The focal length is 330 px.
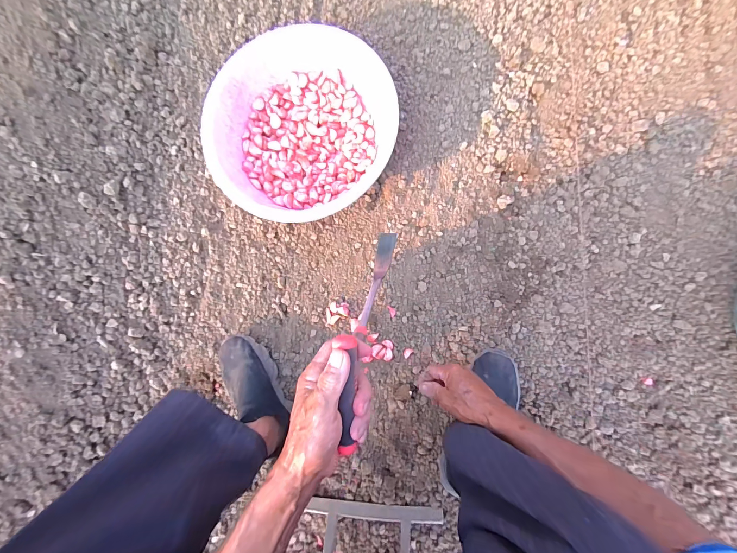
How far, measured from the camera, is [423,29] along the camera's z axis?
0.734 metres

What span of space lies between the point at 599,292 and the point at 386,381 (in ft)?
1.506

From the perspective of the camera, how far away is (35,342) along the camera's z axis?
2.109ft

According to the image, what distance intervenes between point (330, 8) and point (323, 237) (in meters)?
0.540

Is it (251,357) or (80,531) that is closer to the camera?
(80,531)

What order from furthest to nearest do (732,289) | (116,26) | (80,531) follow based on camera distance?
(116,26), (732,289), (80,531)

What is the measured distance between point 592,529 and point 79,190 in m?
0.979

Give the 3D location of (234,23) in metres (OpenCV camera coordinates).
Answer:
(-0.325, -0.617, 0.802)

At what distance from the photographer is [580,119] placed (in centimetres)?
66.9

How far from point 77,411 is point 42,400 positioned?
2.42 inches

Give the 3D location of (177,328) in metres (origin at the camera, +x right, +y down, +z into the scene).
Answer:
(-0.426, 0.116, 0.734)

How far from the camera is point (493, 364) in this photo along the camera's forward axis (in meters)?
0.610

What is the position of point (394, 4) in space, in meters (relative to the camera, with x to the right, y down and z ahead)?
(0.058, -0.620, 0.750)

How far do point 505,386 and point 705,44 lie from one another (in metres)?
0.768

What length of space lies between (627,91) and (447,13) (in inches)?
16.00

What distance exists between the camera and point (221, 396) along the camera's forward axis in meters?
0.716

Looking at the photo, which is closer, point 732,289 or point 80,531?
point 80,531

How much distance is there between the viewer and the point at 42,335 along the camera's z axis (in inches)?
25.54

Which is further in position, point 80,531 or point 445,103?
point 445,103

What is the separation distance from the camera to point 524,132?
68.0 cm

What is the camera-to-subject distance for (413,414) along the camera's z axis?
0.671 metres

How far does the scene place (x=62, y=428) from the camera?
653 millimetres

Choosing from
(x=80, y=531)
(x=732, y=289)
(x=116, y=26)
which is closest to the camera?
(x=80, y=531)
